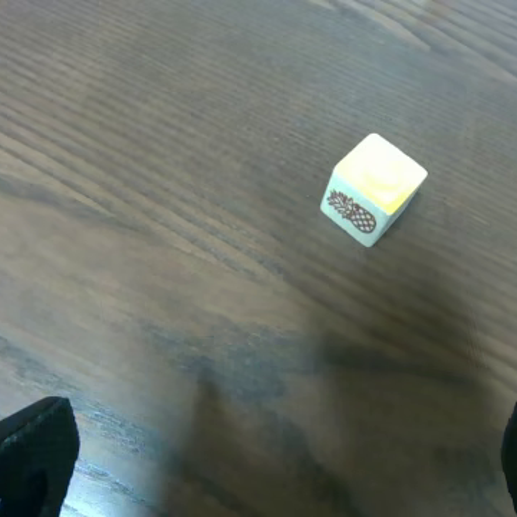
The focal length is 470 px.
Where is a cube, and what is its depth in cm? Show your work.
Location: (376, 178)
Edge pixels: (339, 226), (400, 150)
Size in pixels = sqrt((400 - 339)^2 + (226 - 150)^2) = 97 px
Real size: about 4.0 cm
Depth = focal length * real size / size in pixels = 470 * 4.0 / 97 = 19.4 cm
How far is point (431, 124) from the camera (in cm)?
24.3
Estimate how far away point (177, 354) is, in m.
0.175
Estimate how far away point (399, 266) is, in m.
0.204
